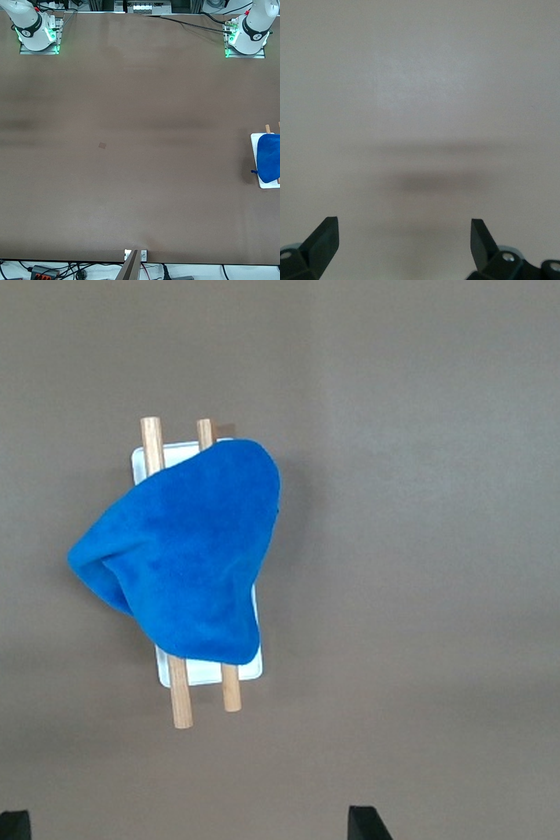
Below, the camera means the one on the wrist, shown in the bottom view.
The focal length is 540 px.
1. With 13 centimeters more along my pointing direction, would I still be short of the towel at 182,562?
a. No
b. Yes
b. Yes
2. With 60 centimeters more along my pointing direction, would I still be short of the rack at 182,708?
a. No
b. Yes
a. No
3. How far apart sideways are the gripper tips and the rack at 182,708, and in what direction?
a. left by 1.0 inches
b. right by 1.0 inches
a. left by 1.0 inches
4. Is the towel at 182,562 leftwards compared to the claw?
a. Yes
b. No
a. Yes
